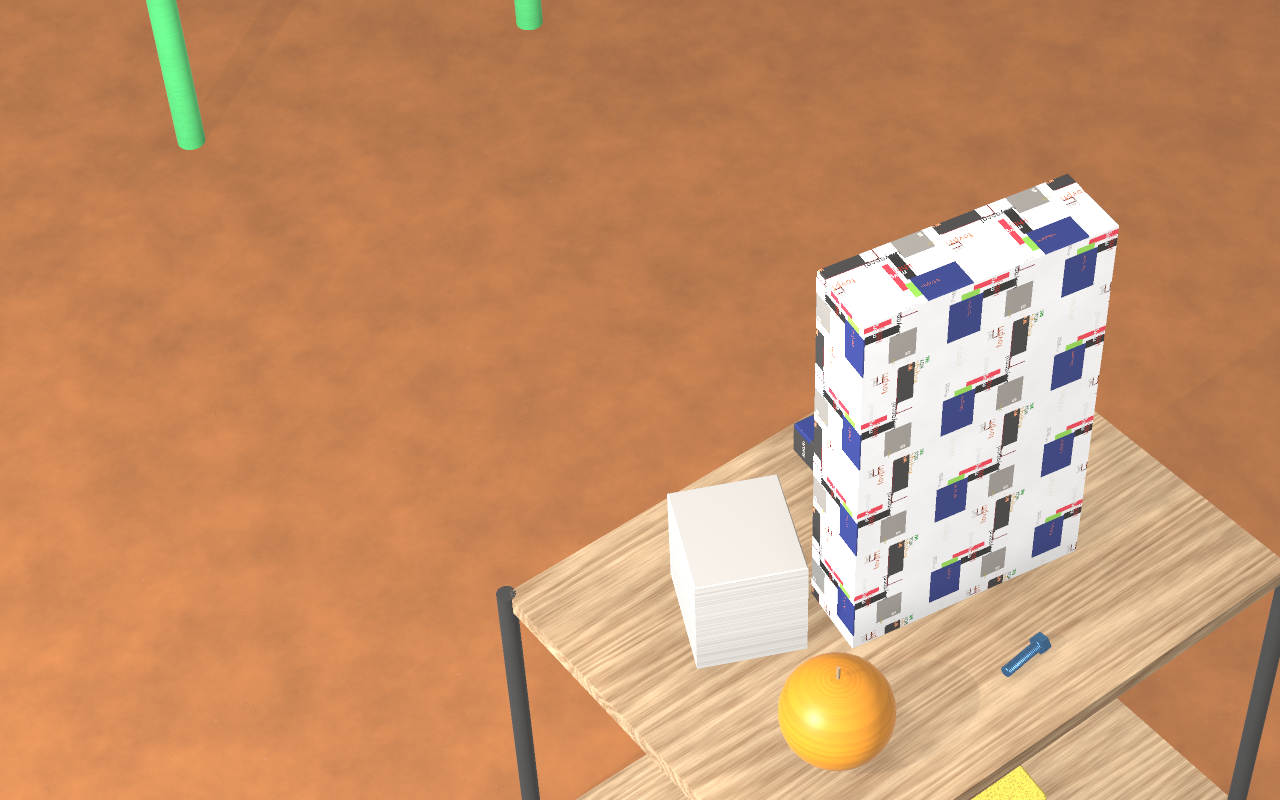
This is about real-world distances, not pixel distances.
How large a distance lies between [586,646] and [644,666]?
43mm

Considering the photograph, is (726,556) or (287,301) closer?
(726,556)

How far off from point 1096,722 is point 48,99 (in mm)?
1276

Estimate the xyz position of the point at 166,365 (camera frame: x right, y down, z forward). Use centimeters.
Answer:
(-43.5, -3.2, 228.4)

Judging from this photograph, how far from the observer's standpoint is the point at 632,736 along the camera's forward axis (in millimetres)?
1626

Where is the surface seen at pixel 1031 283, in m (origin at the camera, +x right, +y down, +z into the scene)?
(0.234, -0.070, 1.488)

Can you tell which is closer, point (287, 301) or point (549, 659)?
point (549, 659)

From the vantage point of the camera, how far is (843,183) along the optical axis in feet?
7.951

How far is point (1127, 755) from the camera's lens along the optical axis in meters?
1.924

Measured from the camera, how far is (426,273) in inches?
92.80

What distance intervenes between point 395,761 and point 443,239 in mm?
612

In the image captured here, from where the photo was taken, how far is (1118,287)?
2.307m

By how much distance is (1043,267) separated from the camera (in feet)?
4.868

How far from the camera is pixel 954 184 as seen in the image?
2416 mm

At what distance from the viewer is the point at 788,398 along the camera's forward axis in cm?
222.4

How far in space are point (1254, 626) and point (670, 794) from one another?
50.3cm

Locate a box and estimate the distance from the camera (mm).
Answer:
(956, 405), 1533 mm
